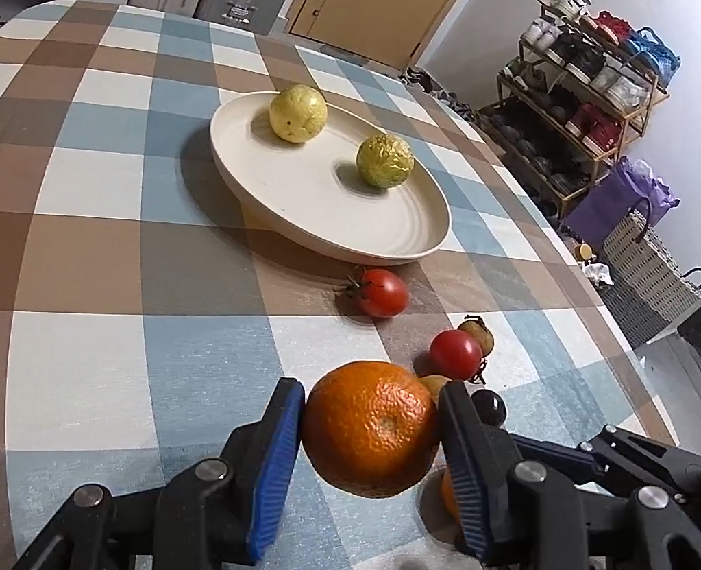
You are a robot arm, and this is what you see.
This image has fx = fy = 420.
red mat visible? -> No.
How far is point <129, 313> from me, looking through this camera? Tell me briefly. -> The camera's distance to point <129, 313> comes out to 204 mm.
How far does point <85, 243> lie from the point of view of this shot? Tell me briefly. -> Point <85, 243> has a depth from the camera of 215 mm.
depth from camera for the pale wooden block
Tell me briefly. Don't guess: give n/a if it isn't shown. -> n/a
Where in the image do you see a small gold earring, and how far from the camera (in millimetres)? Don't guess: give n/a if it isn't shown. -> n/a
Find a cream plate. Give the pixel, then the depth in millimetres. Don't guess: give n/a if it isn't shown. -> <314, 208>, 333 mm
Give a pixel on the shoe rack, and its distance along the optical axis in millimetres. Don't guess: give n/a if it isn't shown. -> <581, 112>, 1628 mm
